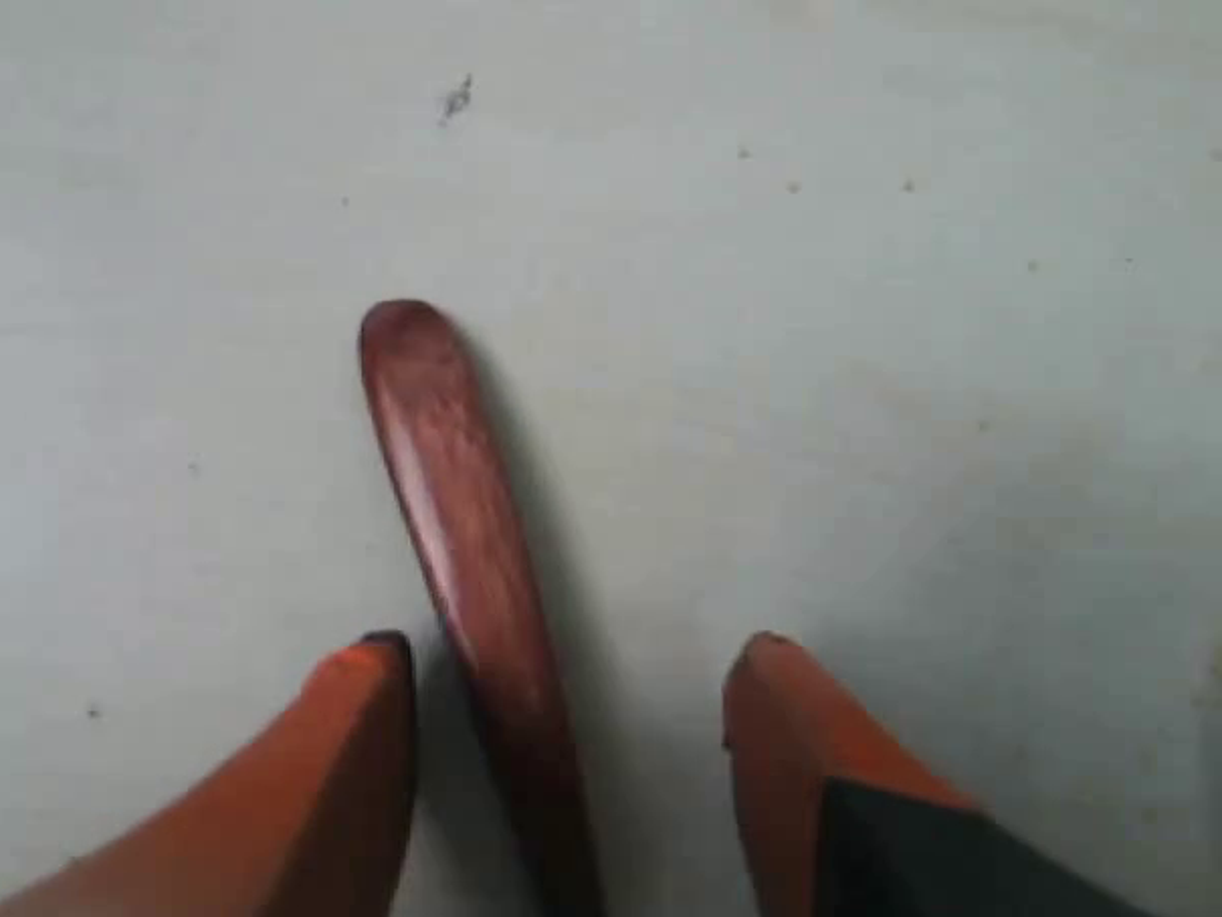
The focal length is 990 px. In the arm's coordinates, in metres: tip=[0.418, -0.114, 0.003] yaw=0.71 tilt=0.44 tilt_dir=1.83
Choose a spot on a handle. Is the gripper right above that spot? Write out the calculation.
Handle: pixel (465, 528)
Going straight down, the gripper lands at: (581, 699)
Offset right in the picture: about -0.014 m
Offset up in the picture: about 0.022 m
Picture right, in the arm's axes = (cos(yaw), sin(yaw)) = (cos(0.71), sin(0.71)) = (0.758, 0.652)
Picture up, in the arm's axes = (-sin(yaw), cos(yaw)) = (-0.652, 0.758)
Move = offset right * picture right + offset up * picture up = -0.014 * (0.758, 0.652) + 0.022 * (-0.652, 0.758) = (-0.025, 0.008) m
Goal = tip + move = (0.418, -0.114) + (-0.025, 0.008) = (0.393, -0.106) m
Length of the move = sqrt((-0.025)^2 + 0.008^2) = 0.026 m
Lined up (within 0.02 m)? 0.026 >= 0.02, so no
